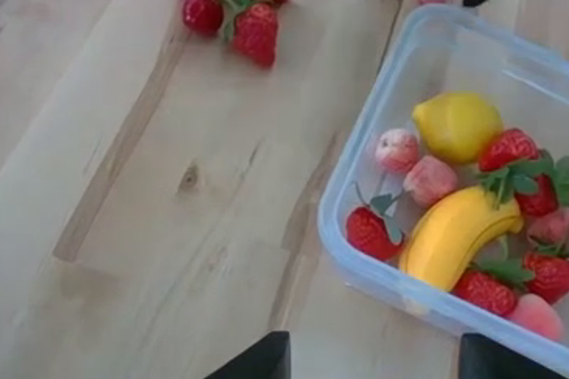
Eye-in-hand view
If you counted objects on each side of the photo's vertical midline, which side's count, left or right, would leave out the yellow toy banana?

left

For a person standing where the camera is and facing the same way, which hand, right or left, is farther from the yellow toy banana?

left

